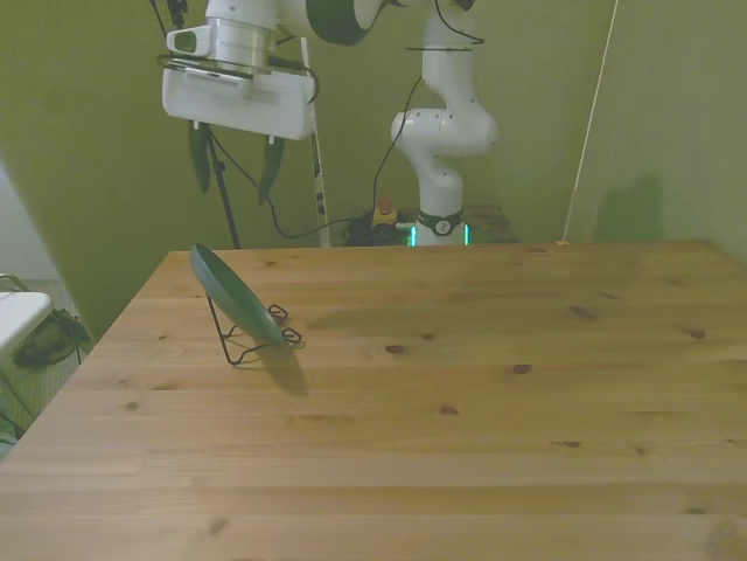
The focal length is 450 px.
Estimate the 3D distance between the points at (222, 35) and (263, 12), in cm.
5.7
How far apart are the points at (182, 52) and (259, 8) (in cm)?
11.3
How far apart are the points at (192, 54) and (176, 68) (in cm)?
3.5
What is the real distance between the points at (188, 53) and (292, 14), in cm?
14.1
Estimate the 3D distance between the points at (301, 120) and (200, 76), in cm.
14.5
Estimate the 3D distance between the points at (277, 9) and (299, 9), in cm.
3.9
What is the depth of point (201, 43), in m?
0.56
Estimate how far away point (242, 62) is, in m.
0.56
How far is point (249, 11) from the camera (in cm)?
53.8
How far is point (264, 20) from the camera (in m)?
0.55
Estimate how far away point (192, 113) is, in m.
0.61
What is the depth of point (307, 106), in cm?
60.3
